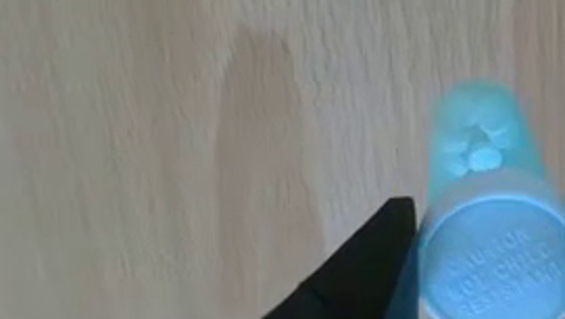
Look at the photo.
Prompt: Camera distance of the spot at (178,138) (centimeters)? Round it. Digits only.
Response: 18

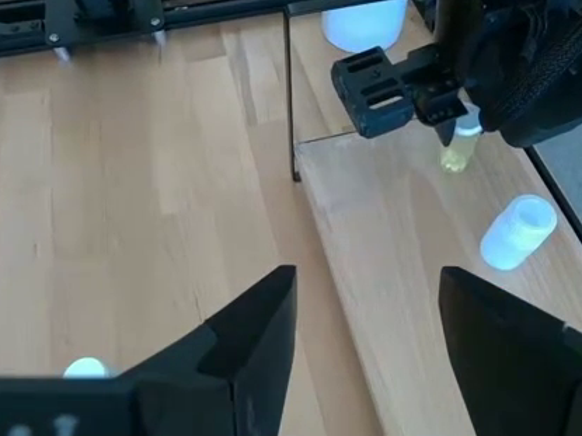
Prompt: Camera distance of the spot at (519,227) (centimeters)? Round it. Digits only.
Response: 29

